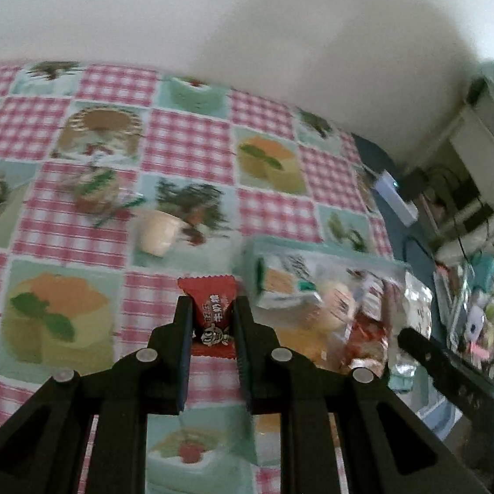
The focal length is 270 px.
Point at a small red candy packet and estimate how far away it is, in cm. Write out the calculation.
Location: (214, 295)
Endpoints: (206, 276), (211, 356)
Size in pixels = sqrt((211 - 206)^2 + (356 - 276)^2) = 80 px
Physical size ≈ 3.9 cm
Depth = focal length * physical size / size in pixels = 270 * 3.9 / 80 = 13.2 cm
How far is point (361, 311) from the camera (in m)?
0.276
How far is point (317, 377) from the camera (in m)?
0.067
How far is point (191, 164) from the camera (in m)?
0.336
